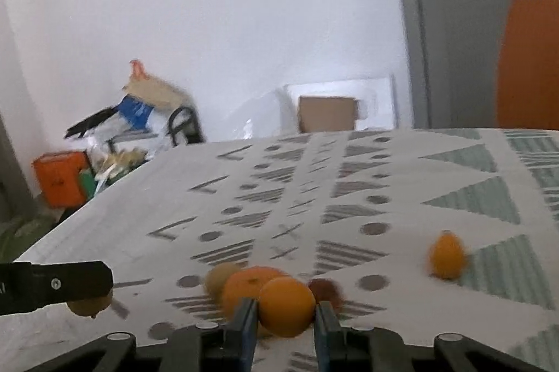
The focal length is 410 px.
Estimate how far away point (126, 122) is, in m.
1.822
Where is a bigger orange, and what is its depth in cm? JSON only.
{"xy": [245, 285], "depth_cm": 21.7}
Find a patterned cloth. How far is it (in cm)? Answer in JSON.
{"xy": [348, 208], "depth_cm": 31.5}
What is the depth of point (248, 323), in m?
0.108
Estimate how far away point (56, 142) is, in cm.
230.4
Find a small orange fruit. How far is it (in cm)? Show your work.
Position in the image: (287, 305)
Endpoints: (258, 307), (315, 307)
Size in pixels = 315 - 258 = 57 px
Real size ≈ 1.8 cm
Depth = focal length * real size / size in pixels = 410 * 1.8 / 57 = 12.9 cm
